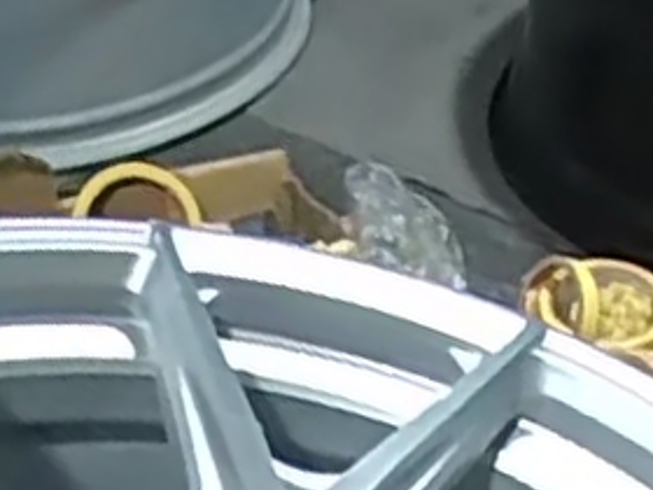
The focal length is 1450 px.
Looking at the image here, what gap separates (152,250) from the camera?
0.687m

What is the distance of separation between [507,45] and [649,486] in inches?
30.13

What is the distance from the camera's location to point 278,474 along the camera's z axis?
2.021 ft

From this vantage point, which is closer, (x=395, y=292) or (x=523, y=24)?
(x=395, y=292)

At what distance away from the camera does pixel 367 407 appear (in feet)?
2.305

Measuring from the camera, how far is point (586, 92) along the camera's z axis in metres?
1.322

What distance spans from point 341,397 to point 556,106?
71.3 cm

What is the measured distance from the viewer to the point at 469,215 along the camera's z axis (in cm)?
120.5

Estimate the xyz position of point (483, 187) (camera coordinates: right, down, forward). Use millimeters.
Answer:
(151, -55, 1386)

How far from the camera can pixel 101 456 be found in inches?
28.21

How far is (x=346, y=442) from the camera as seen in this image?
0.708 m

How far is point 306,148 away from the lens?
1343 mm

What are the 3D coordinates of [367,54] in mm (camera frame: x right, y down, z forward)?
(44, -207, 1570)

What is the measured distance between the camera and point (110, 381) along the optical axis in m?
0.677

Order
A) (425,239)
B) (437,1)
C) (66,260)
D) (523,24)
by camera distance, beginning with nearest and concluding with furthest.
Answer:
1. (66,260)
2. (425,239)
3. (523,24)
4. (437,1)

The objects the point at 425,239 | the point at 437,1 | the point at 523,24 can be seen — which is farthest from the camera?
the point at 437,1

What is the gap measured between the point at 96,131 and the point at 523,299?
46.7 cm

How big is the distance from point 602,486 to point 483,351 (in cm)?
8.2

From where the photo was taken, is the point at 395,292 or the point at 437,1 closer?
the point at 395,292

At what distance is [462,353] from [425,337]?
0.019 meters

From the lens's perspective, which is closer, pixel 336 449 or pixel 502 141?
pixel 336 449

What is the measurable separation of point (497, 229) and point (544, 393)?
52.9 cm

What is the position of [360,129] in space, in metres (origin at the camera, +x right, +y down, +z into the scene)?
(0.037, -0.126, 1.580)
